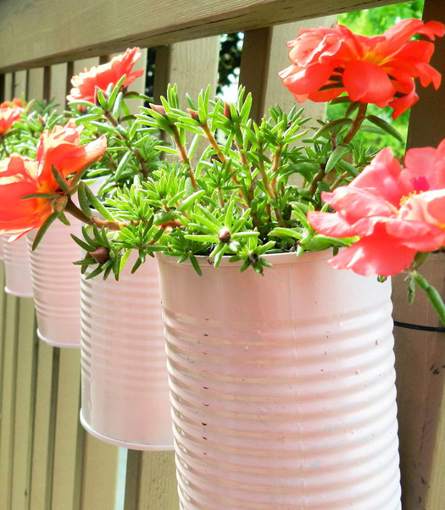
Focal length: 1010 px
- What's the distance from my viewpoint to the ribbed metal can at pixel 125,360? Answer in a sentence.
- The ribbed metal can at pixel 125,360 lies at roughly 51.2 centimeters from the camera.
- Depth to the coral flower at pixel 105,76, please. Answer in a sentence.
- The distance from the camera to the coral flower at pixel 105,76 is 51.4 centimeters.
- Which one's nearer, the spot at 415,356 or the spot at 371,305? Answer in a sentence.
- Checking the spot at 415,356 against the spot at 371,305, the one with less depth is the spot at 371,305.
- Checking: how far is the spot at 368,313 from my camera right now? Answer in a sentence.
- The spot at 368,313 lies at roughly 40.3 centimeters from the camera.
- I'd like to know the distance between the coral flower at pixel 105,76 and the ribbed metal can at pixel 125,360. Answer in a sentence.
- The distance of the coral flower at pixel 105,76 from the ribbed metal can at pixel 125,360 is about 14.5 centimeters.
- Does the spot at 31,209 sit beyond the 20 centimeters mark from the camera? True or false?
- True.
